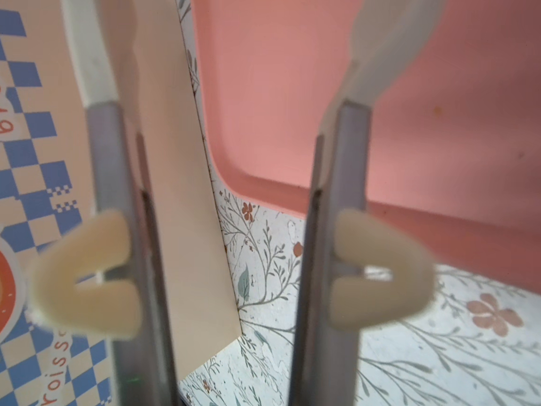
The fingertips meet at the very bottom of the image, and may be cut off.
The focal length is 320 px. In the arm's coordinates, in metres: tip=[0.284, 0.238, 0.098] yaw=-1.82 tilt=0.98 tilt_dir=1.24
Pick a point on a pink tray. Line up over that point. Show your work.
Pink tray: at (529, 167)
Spot straight below the gripper: (389, 290)
Error right in the picture ≈ 0.032 m
Error up in the picture ≈ 0.059 m
Picture right, in the arm's axes = (cos(yaw), sin(yaw)) = (cos(-1.82), sin(-1.82)) = (-0.247, -0.969)
Picture up, in the arm's axes = (-sin(yaw), cos(yaw)) = (0.969, -0.247)
Move = error right × picture right + error up × picture up = 0.032 × (-0.247, -0.969) + 0.059 × (0.969, -0.247) = (0.049, -0.046) m
Goal = tip + move = (0.284, 0.238) + (0.049, -0.046) = (0.333, 0.192) m
Length of the move = √(0.049² + (-0.046)²) = 0.067 m
Lined up to begin with (within 0.02 m)? 0.067 ≥ 0.02, so no
